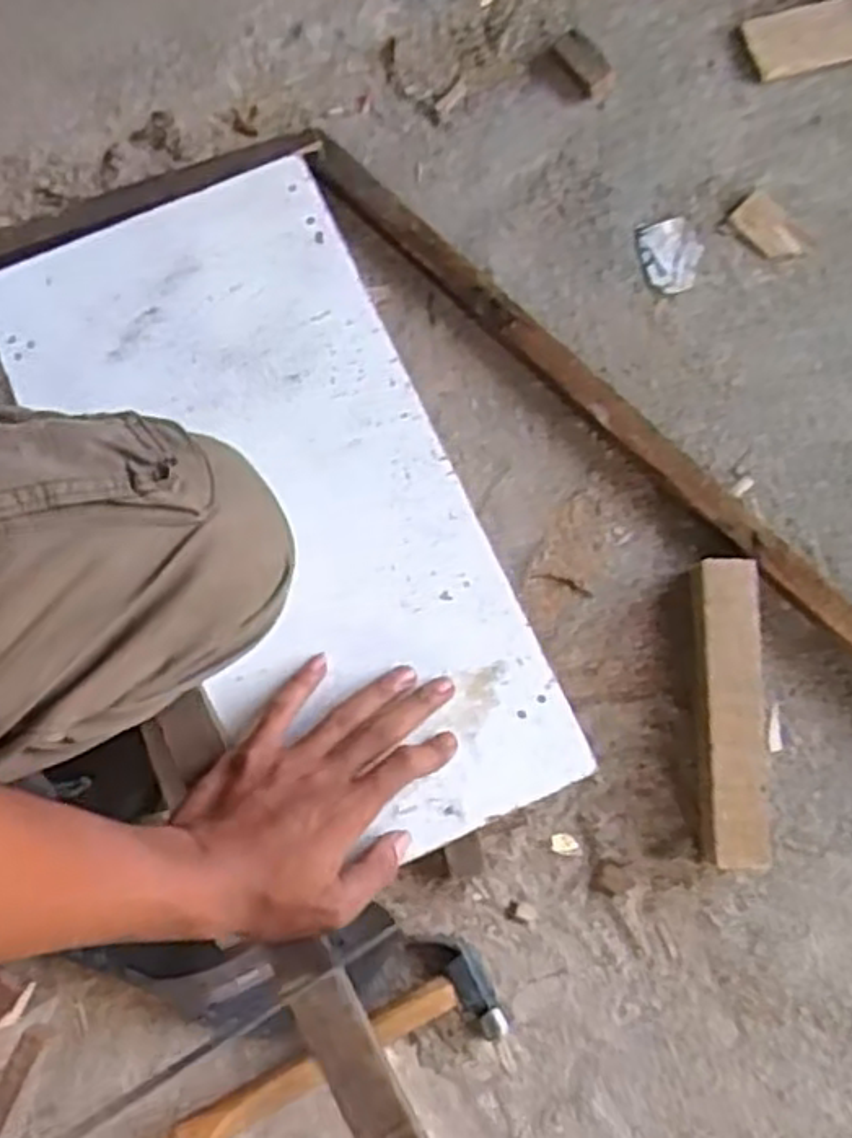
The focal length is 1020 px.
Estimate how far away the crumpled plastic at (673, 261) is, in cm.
90.8
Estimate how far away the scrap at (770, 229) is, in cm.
91.0
